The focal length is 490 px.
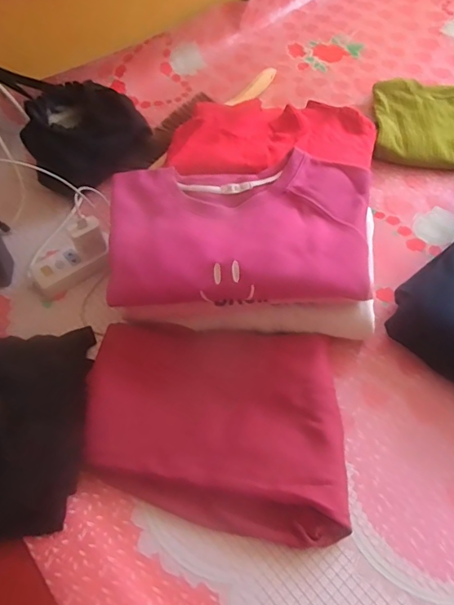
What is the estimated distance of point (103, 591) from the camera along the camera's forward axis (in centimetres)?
51.2

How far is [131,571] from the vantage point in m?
0.528

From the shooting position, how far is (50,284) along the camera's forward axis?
0.740m

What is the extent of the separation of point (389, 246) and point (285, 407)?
1.138 feet

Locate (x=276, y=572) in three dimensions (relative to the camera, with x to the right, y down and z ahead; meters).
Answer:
(0.053, 0.293, 0.526)

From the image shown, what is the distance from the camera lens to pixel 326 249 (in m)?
0.589

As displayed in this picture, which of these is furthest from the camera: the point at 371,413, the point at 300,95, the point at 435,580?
the point at 300,95

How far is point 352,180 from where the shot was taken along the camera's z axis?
0.649 meters

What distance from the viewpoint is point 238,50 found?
1114 mm

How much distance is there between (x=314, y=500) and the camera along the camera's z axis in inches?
21.02

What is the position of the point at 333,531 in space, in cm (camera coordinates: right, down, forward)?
(11.5, 24.7, 52.4)

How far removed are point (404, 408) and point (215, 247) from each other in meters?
0.316

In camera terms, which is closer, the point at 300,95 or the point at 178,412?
the point at 178,412

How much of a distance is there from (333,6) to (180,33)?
440mm

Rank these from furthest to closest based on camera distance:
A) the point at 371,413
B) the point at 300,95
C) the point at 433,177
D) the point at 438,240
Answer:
the point at 300,95 > the point at 433,177 > the point at 438,240 > the point at 371,413

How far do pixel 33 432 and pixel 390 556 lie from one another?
1.494ft

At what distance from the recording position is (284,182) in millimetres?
658

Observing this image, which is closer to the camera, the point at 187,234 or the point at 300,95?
the point at 187,234

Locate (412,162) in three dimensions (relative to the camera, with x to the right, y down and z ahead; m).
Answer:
(0.330, -0.249, 0.862)

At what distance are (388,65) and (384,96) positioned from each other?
149 millimetres

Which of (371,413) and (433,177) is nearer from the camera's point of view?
(371,413)

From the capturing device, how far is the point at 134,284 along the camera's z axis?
60.4cm

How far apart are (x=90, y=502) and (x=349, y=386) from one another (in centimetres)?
35.1
